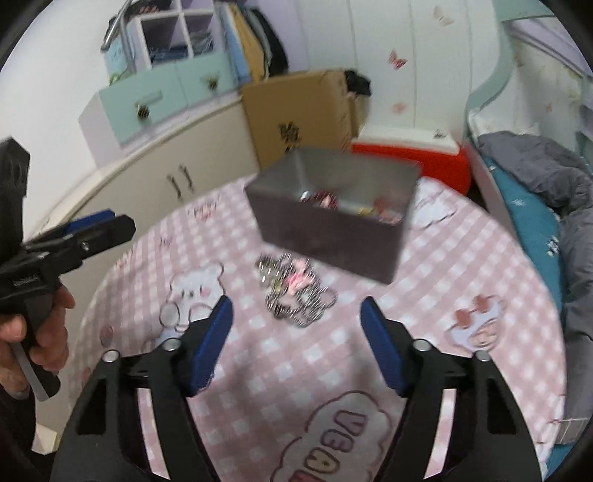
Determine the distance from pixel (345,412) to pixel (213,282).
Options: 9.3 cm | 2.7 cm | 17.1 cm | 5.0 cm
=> 17.1 cm
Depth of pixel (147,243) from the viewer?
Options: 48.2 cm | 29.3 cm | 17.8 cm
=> 29.3 cm
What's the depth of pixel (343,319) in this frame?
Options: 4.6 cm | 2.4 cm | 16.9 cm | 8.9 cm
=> 16.9 cm
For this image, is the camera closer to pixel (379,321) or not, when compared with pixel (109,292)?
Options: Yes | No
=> Yes
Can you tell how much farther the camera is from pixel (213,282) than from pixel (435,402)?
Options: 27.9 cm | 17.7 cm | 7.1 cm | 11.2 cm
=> 17.7 cm
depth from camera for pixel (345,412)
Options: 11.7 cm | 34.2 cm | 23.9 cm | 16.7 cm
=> 11.7 cm
